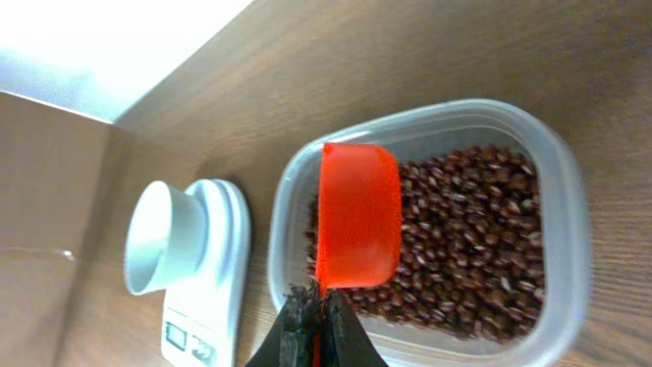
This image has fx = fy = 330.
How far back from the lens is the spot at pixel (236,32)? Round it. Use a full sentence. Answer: The range from the camera to the spot at pixel (236,32) is 53 centimetres.
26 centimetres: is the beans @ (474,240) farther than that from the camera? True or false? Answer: false
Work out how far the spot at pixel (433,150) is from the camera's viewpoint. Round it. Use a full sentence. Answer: The spot at pixel (433,150) has a depth from the camera of 18 centimetres.
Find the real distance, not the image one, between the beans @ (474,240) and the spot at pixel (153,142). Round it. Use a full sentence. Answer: Between the beans @ (474,240) and the spot at pixel (153,142), the distance is 71 centimetres.
